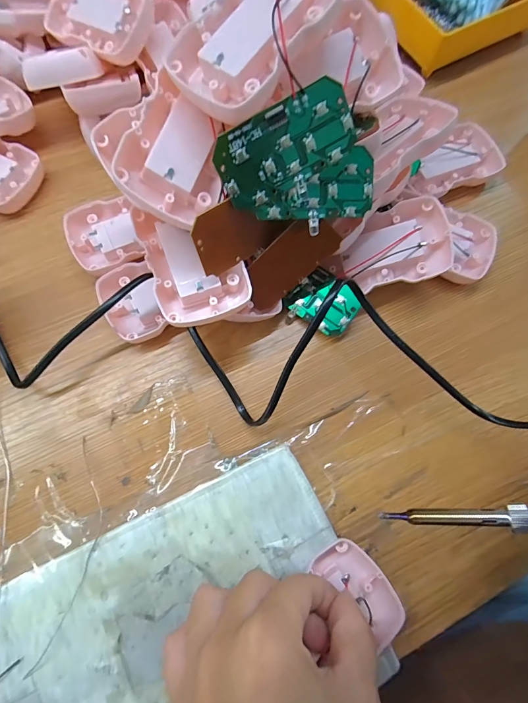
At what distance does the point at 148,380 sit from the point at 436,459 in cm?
20.1

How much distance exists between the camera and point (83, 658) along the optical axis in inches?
7.79

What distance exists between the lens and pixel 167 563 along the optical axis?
213 millimetres

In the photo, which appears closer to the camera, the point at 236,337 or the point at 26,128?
the point at 236,337

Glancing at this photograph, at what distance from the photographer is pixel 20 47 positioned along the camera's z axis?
0.30m

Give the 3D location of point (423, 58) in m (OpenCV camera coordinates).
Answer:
(0.144, -0.264, 0.332)

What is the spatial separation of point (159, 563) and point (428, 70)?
0.45m

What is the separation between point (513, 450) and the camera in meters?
0.24

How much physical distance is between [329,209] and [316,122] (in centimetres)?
4.4

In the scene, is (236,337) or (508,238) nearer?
(236,337)

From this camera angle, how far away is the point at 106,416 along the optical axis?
24.3 cm

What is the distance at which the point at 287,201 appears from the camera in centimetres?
20.3

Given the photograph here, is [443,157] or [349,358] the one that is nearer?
[349,358]

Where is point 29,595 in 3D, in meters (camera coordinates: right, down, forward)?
(-0.131, 0.137, 0.206)

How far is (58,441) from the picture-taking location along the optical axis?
0.24m

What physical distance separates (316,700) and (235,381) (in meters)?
0.17

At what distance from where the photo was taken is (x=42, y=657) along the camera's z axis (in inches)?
7.75

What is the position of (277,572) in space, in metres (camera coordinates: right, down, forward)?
(0.008, 0.131, 0.215)

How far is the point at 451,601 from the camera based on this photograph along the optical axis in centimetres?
22.1

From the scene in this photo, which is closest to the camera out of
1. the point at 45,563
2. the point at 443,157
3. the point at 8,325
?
the point at 45,563

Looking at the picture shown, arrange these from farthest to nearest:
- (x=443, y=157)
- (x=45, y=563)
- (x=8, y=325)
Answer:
1. (x=443, y=157)
2. (x=8, y=325)
3. (x=45, y=563)

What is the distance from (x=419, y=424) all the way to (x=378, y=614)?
0.12 m
